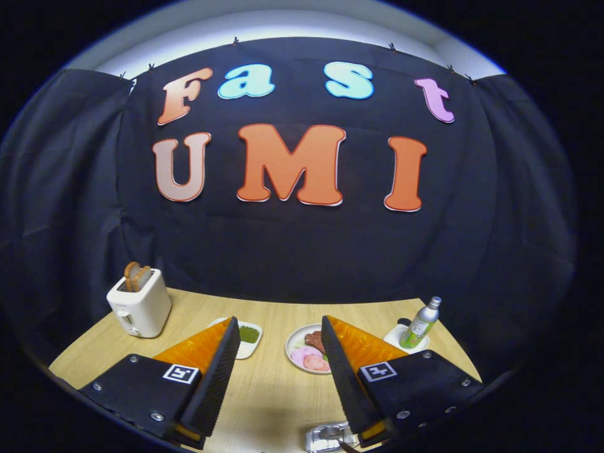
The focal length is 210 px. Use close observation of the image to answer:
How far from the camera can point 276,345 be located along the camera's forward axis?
1.495 feet

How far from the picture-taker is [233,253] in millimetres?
760

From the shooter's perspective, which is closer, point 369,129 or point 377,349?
point 377,349

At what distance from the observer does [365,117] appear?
592 mm

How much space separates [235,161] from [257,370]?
727 millimetres

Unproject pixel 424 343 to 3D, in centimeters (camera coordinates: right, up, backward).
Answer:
(37.0, -37.6, -42.3)

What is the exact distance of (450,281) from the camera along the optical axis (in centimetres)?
75.4

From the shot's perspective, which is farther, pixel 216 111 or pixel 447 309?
pixel 447 309

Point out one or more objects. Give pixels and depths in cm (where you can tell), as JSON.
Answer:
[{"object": "wooden table", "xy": [269, 390]}, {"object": "white dish", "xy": [395, 336], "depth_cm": 47.9}, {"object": "round white plate", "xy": [292, 345], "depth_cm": 45.3}, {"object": "white toaster", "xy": [140, 305], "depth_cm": 35.1}]

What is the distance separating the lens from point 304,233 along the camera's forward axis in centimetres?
72.0

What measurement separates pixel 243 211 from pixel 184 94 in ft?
2.171

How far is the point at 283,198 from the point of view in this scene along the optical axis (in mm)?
689

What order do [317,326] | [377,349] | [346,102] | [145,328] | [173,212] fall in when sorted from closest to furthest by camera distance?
[377,349]
[145,328]
[317,326]
[346,102]
[173,212]

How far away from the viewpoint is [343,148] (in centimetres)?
62.9

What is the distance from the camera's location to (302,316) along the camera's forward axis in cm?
59.7

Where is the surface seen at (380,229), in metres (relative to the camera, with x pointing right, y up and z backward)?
(0.281, -0.009, -0.702)

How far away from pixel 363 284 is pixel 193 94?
1131 mm

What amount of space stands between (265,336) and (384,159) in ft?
2.409
